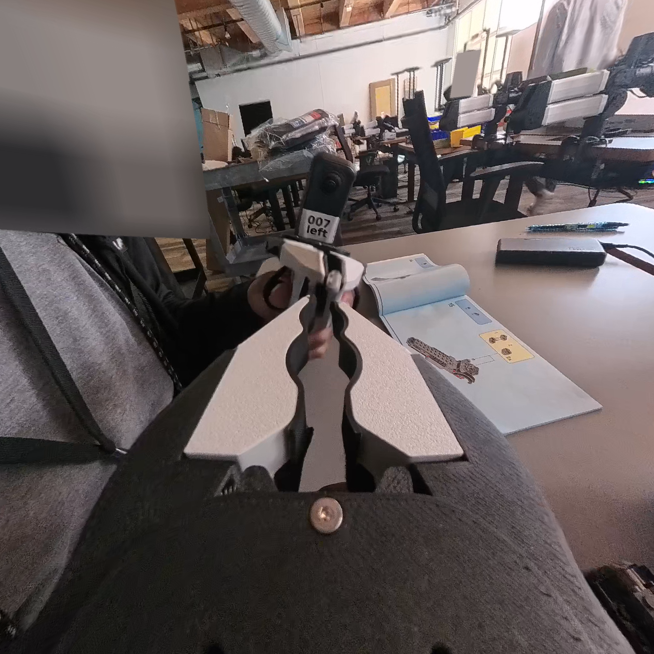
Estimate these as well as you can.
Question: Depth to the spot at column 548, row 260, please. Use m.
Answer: 0.411 m.

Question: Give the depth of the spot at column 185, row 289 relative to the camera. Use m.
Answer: 2.261 m.

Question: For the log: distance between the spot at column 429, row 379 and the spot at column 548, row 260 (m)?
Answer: 0.456 m.

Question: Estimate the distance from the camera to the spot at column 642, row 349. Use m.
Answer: 0.268 m.

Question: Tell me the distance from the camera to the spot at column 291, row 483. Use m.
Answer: 0.220 m.

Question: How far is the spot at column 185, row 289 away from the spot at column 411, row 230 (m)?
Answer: 2.319 m.

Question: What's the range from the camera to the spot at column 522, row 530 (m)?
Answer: 0.053 m.

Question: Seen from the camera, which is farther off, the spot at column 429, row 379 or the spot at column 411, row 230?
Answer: The spot at column 411, row 230.

